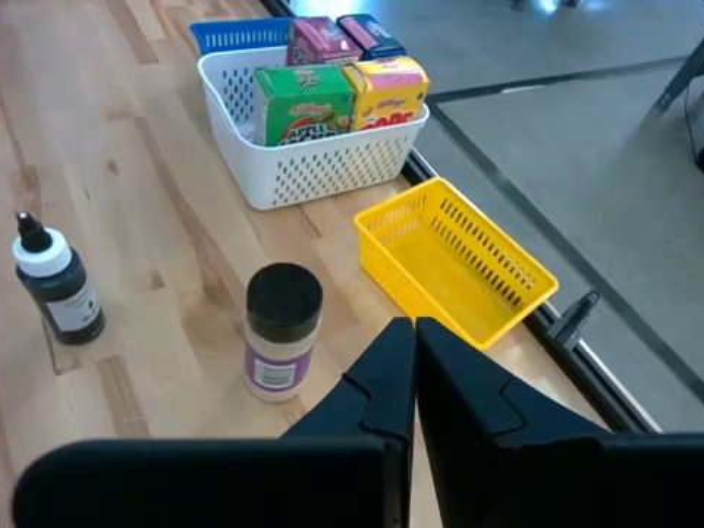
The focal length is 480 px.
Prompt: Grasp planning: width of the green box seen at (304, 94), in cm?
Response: 8 centimetres

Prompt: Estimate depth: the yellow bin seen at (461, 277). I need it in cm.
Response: 45 centimetres

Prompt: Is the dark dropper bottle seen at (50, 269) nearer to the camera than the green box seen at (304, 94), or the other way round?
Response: the dark dropper bottle

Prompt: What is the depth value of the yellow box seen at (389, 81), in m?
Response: 0.41 metres

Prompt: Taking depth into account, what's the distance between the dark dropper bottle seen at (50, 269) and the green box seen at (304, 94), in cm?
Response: 22 centimetres

